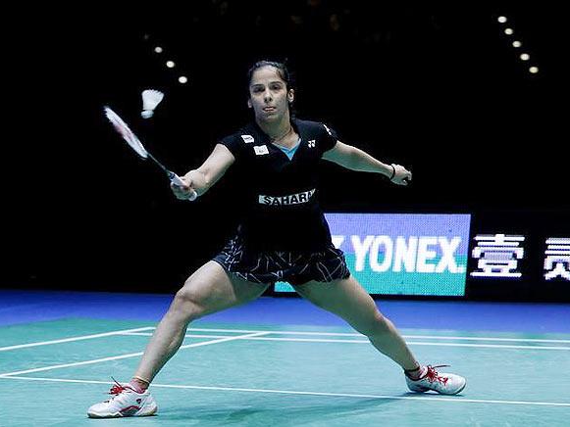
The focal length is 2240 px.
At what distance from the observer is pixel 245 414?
10.1 meters

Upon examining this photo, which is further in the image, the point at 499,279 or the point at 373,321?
the point at 499,279

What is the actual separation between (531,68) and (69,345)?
12.1 meters

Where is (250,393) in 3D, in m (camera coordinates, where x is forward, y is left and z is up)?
(11.49, 0.18, -0.92)

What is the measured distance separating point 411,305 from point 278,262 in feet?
45.4

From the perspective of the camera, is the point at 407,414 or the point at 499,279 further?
the point at 499,279

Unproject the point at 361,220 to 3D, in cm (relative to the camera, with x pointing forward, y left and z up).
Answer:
(2489, -85, -8)

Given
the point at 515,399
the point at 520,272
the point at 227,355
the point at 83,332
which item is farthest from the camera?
the point at 520,272

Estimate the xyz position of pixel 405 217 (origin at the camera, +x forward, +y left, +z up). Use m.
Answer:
(24.69, -1.33, -0.05)

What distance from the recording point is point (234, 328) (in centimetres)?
1866

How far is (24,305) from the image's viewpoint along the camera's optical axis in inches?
934

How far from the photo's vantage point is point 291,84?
34.2 feet

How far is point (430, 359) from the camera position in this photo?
1476 cm

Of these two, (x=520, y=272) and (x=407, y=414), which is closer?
(x=407, y=414)

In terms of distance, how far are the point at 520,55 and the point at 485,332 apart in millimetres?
9205

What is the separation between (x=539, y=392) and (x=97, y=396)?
7.53 ft

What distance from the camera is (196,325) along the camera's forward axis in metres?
19.2

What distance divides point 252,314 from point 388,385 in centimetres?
957

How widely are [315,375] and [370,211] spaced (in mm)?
12042

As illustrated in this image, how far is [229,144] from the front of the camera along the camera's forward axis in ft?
32.5

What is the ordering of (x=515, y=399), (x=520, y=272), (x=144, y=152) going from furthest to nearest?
(x=520, y=272) > (x=515, y=399) > (x=144, y=152)

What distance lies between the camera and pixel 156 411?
397 inches

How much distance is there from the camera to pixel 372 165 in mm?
10962
